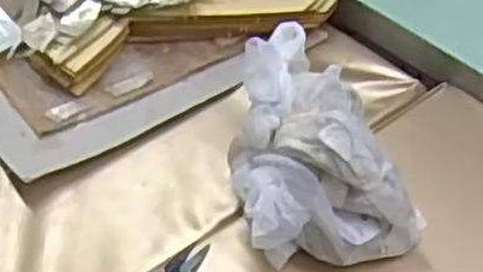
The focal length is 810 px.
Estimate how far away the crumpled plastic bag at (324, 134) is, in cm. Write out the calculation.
Edge pixels: (250, 38), (362, 261)
Physical span ≈ 17.9 cm
Apparent span = √((362 − 250)² + (261 − 38)²) = 250 px
Distance from the camera = focal length × physical span ÷ apparent span = 810 × 17.9 ÷ 250 = 58.0 cm
